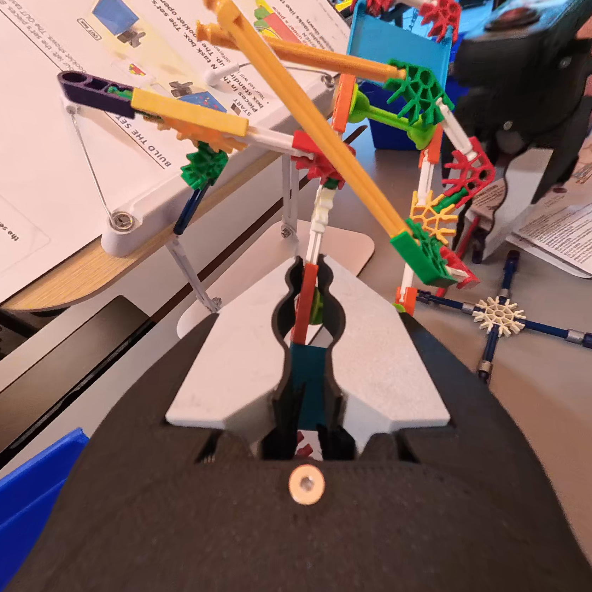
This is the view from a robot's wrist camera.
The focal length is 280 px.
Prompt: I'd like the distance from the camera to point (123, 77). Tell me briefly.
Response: From where the picture was taken, point (123, 77) is about 19.0 centimetres away.

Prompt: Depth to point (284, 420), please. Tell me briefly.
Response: The range from the camera to point (284, 420) is 7.8 centimetres.

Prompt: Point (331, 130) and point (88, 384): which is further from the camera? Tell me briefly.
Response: In this photo, of point (331, 130) and point (88, 384), the more distant one is point (88, 384).

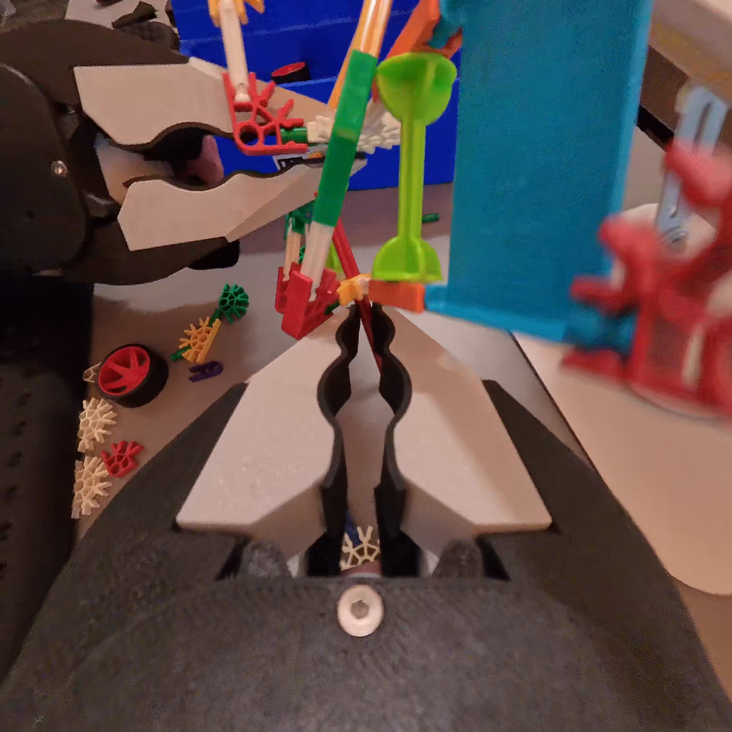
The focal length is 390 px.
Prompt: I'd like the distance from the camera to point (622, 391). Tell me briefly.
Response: From where the picture was taken, point (622, 391) is about 23.6 centimetres away.

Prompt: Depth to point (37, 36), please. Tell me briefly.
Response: The range from the camera to point (37, 36) is 12.5 centimetres.

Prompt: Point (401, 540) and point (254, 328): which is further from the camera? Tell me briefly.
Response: In this photo, of point (401, 540) and point (254, 328), the more distant one is point (254, 328).

